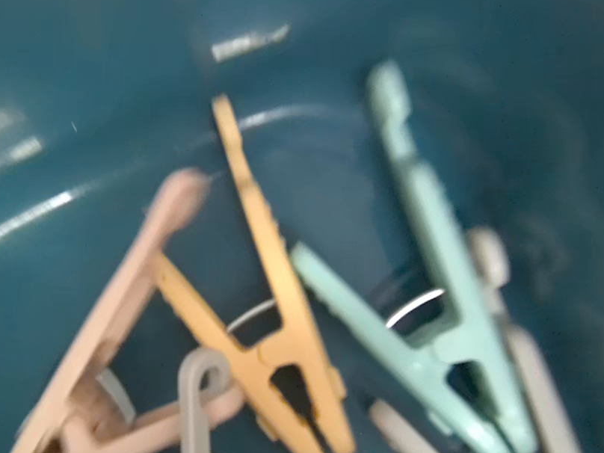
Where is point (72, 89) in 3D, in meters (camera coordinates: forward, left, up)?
(0.092, 0.045, 0.025)

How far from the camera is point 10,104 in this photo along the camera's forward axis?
3.41 inches

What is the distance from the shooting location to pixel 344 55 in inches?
4.48

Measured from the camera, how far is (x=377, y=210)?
121mm

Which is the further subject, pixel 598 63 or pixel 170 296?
pixel 170 296

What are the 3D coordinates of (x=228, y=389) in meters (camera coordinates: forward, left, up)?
(0.105, 0.016, -0.033)

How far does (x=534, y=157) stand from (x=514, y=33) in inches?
0.86

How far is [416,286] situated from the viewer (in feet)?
0.389

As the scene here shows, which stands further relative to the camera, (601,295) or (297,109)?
(297,109)

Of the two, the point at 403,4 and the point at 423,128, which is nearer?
the point at 403,4

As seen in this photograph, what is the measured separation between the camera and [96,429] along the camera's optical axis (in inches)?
4.01

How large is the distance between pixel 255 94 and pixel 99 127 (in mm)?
36

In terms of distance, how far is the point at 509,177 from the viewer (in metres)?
0.111

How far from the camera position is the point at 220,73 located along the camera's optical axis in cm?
10.9

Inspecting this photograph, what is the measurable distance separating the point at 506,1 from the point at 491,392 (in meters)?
0.065

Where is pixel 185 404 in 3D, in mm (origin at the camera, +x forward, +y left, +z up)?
(97, 24, -34)

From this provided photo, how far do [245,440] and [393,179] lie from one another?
0.065 meters

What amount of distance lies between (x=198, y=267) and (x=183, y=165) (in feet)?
0.077

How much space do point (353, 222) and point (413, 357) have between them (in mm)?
31

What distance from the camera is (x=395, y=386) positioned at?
0.115 m

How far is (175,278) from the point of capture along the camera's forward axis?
4.40 inches
